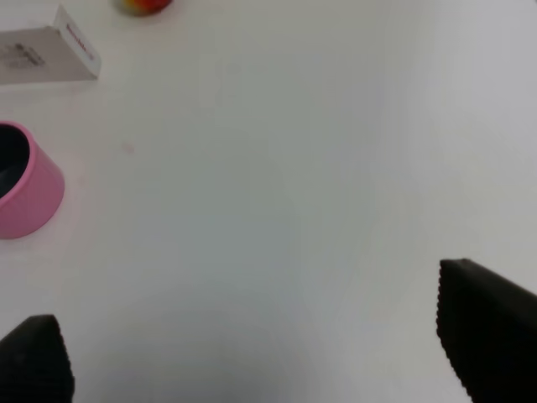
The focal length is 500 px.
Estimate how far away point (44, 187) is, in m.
0.390
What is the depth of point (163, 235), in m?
0.381
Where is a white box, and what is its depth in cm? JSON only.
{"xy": [44, 46], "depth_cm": 43.7}
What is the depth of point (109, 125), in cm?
45.1
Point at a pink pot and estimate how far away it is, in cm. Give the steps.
Position in the image: (32, 184)
Edges: (32, 136), (32, 232)
Span in pixels = 232 - 136 = 96 px
Actual span ≈ 7.4 cm
Distance from the camera = focal length × actual span / span in pixels = 500 × 7.4 / 96 = 38.5 cm
